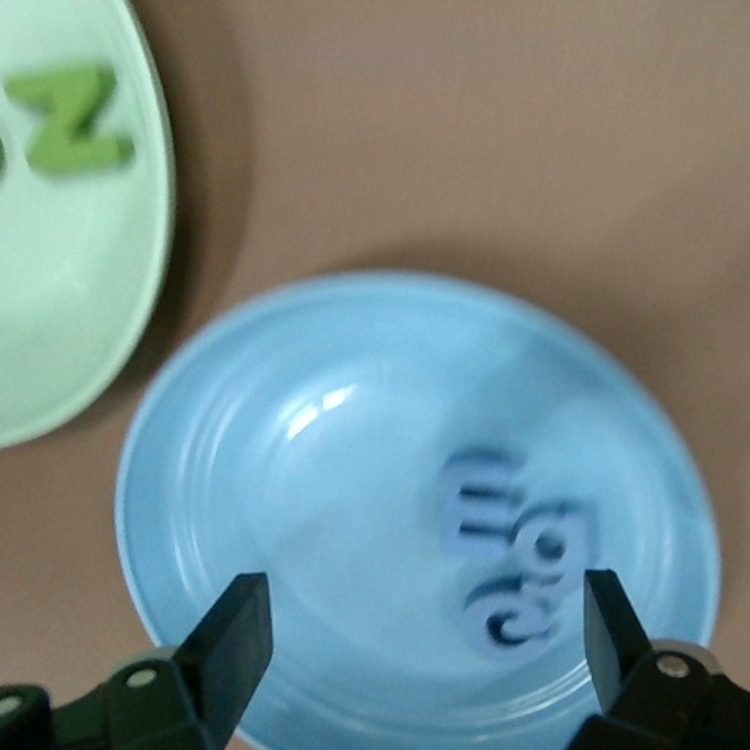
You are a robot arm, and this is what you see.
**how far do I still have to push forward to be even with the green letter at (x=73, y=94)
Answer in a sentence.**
The green letter at (x=73, y=94) lies ahead of the gripper tips, along the gripper axis, by 4.4 cm.

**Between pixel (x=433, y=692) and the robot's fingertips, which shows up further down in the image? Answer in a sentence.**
Pixel (x=433, y=692) is further down in the image.

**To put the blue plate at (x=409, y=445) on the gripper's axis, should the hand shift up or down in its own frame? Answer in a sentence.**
In the gripper frame, the vertical direction toward the blue plate at (x=409, y=445) is up.

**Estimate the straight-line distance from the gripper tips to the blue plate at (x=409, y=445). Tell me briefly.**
Distance from the fingertips to the blue plate: 5.7 cm.

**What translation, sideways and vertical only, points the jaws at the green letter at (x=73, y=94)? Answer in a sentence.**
The alignment correction needed for the green letter at (x=73, y=94) in the gripper's own frame is 10.9 cm left and 13.5 cm up.

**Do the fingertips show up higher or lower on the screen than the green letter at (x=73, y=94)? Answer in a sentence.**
In the image, the fingertips appear lower than the green letter at (x=73, y=94).

